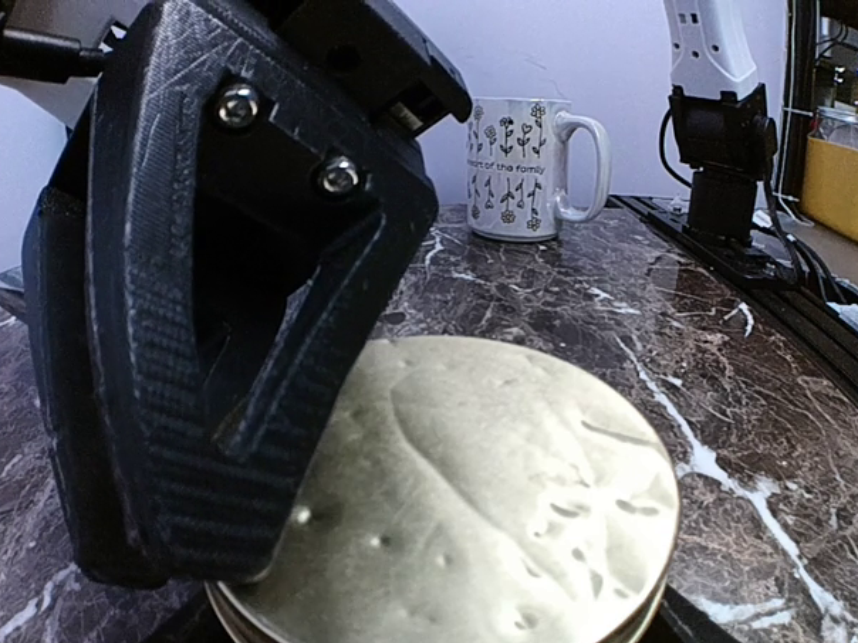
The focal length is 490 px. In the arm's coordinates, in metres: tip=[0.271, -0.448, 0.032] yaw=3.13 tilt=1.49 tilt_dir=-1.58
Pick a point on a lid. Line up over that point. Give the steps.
Lid: pixel (482, 525)
Going straight down, the gripper lands at: (432, 601)
Offset right in the picture ≈ 0.008 m
Offset up in the picture ≈ -0.009 m, after correcting for the viewing angle (in raw pixels, the point is above the landing spot)
Picture right, in the arm's axes = (cos(yaw), sin(yaw)) = (cos(3.13), sin(3.13)) = (-1.000, 0.012)
Picture up, in the arm's axes = (-sin(yaw), cos(yaw)) = (-0.012, -1.000)
Move = offset right × picture right + offset up × picture up = 0.008 × (-1.000, 0.012) + (-0.009) × (-0.012, -1.000) = (-0.008, 0.009) m
Target = tip + move = (0.271, -0.448) + (-0.008, 0.009) = (0.263, -0.439) m
Length of the move = √((-0.008)² + 0.009²) = 0.012 m
Already lined up (within 0.02 m)? 0.012 < 0.02, so yes
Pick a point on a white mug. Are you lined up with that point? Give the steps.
White mug: pixel (520, 138)
Going straight down, the gripper lands at: (432, 601)
Offset right in the picture ≈ 0.074 m
Offset up in the picture ≈ 0.324 m
Picture right, in the arm's axes = (cos(yaw), sin(yaw)) = (cos(3.13), sin(3.13)) = (-1.000, 0.012)
Picture up, in the arm's axes = (-sin(yaw), cos(yaw)) = (-0.012, -1.000)
Move = offset right × picture right + offset up × picture up = 0.074 × (-1.000, 0.012) + 0.324 × (-0.012, -1.000) = (-0.078, -0.323) m
Target = tip + move = (0.271, -0.448) + (-0.078, -0.323) = (0.193, -0.771) m
Length of the move = √((-0.078)² + (-0.323)²) = 0.332 m
Lined up (within 0.02 m)? 0.332 ≥ 0.02, so no
